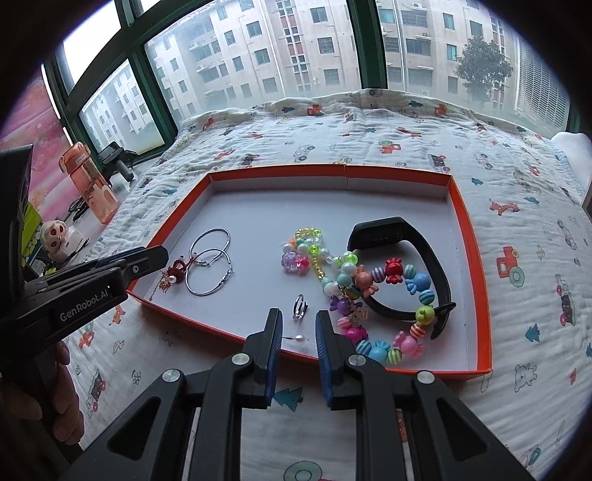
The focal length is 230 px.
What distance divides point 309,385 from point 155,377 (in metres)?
0.128

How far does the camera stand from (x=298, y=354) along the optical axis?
112 mm

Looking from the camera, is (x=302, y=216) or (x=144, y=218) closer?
(x=302, y=216)

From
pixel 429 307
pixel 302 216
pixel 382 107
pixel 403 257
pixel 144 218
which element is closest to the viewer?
pixel 429 307

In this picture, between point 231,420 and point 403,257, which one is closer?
point 231,420

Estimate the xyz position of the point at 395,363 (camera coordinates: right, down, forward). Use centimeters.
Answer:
(5.8, 6.4, 11.5)

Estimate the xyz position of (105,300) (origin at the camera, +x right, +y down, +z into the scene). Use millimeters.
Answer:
(-101, 23, 86)

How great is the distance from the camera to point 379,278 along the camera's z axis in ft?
0.437

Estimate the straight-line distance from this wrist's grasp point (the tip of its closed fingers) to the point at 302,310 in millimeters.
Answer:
30

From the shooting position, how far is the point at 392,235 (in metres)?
0.169

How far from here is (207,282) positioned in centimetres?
19.6

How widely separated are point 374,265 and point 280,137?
30.9 centimetres

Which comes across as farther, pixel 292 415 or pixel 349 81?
pixel 349 81

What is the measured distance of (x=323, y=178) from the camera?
0.787ft

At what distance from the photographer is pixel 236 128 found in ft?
1.489

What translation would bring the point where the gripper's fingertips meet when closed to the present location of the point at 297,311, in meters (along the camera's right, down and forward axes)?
(-0.001, 0.003, 0.029)

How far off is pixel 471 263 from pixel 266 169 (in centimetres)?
23.4

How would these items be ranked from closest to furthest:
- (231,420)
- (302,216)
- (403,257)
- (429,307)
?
(231,420), (429,307), (403,257), (302,216)

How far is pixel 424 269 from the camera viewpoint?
0.521ft

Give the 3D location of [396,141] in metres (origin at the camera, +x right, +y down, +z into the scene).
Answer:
(0.153, -0.177, 0.295)

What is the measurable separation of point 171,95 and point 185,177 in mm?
396

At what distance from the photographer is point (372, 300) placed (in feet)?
0.452

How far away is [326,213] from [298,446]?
0.652 feet

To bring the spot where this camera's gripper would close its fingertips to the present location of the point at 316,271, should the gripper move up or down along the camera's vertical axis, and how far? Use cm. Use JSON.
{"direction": "up", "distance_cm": 2.5}

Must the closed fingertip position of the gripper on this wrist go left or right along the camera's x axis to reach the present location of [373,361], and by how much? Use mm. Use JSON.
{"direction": "right", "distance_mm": 27}

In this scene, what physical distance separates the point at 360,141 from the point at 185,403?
1.191 feet

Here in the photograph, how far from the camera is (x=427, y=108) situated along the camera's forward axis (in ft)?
1.105
